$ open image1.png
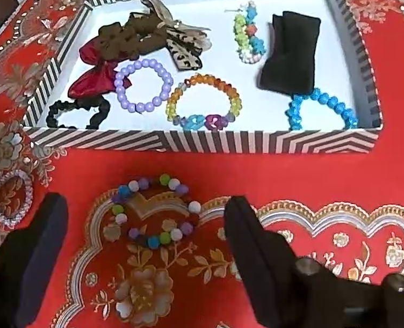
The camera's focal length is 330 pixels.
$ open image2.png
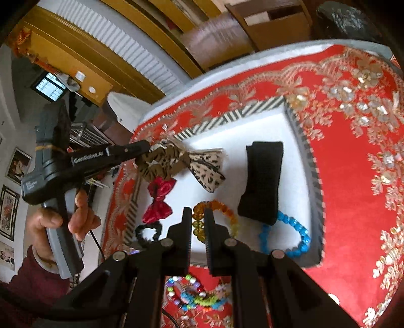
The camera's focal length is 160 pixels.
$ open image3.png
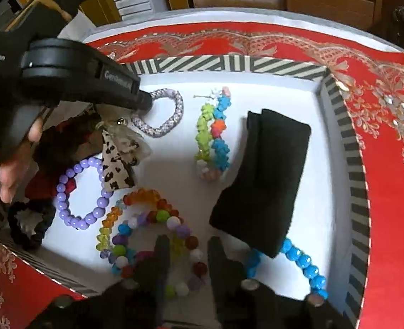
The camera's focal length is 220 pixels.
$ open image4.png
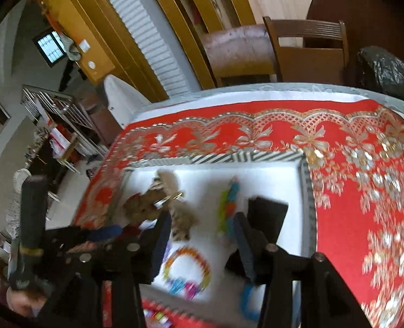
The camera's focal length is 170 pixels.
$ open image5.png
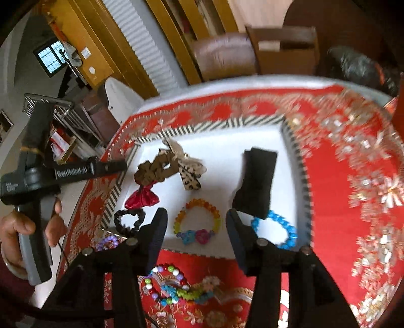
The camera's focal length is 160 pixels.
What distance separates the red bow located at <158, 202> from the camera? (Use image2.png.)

Somewhere near 28.8 cm.

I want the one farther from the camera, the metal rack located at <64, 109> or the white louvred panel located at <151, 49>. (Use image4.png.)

Probably the metal rack.

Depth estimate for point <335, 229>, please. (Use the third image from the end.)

Roughly 13.3 cm from the viewpoint.

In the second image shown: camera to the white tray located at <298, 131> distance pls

I'd estimate 16.9 cm.

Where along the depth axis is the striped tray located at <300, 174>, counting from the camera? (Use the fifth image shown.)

17.6 cm or so.

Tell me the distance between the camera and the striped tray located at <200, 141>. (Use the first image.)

That's 26.6 cm.

